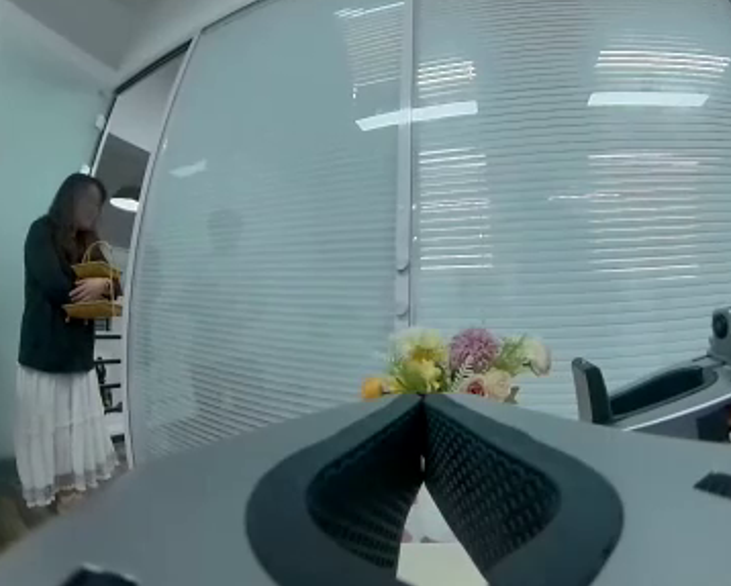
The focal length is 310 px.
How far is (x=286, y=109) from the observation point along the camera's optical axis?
2.751 feet

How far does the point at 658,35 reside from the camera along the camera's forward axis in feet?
1.33

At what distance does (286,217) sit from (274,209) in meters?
0.05

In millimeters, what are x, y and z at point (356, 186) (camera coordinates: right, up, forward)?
(-27, 256, 722)

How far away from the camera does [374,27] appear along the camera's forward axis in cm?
74.1

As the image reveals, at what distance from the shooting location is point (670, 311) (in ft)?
1.42

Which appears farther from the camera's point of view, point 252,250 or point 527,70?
point 252,250

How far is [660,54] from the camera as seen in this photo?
41.1 centimetres

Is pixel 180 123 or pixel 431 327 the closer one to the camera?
pixel 431 327

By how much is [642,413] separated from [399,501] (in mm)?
149

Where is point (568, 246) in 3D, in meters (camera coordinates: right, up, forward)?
(0.398, 0.085, 0.521)

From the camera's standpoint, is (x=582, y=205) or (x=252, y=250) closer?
(x=582, y=205)

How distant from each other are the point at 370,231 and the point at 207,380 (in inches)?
25.66

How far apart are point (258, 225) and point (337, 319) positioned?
35.9 cm

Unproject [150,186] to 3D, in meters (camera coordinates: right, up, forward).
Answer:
(-0.880, 0.394, 1.098)

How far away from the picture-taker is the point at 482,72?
1.969 feet

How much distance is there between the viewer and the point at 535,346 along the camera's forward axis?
0.37m

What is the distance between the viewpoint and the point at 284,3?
92.6cm

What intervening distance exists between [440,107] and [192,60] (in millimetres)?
1257

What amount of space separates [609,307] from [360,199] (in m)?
0.59

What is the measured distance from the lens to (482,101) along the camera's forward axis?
1.964 ft
